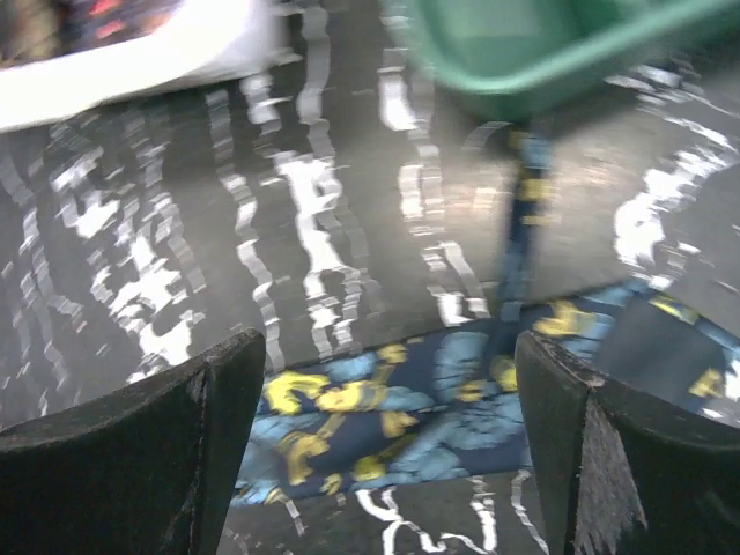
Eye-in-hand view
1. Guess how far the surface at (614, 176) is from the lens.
21.5 centimetres
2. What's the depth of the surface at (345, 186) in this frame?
25.0 centimetres
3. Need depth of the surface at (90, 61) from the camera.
16.1 centimetres
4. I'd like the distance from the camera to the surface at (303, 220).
25.8 centimetres
